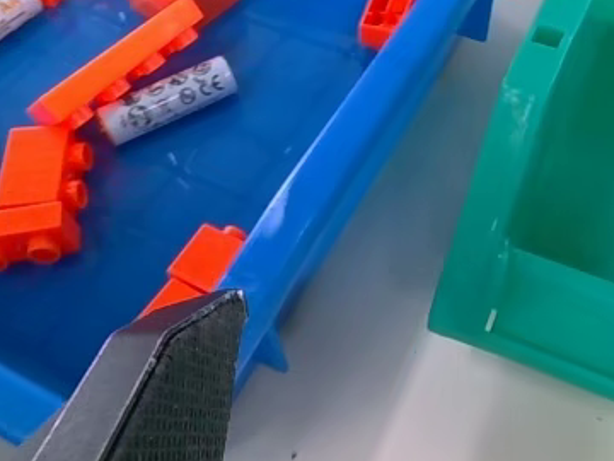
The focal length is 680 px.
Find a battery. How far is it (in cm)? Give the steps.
Location: (202, 84)
Edge pixels: (103, 128), (231, 72)
Size in the image = √((231 - 103)² + (128 - 72)²) = 140 px
Actual size ≈ 4.8 cm
Distance from the camera = focal length · actual size / size in the image = 680 · 4.8 / 140 = 23.3 cm
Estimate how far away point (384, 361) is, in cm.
19.9
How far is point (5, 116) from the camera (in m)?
0.242
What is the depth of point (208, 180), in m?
0.231
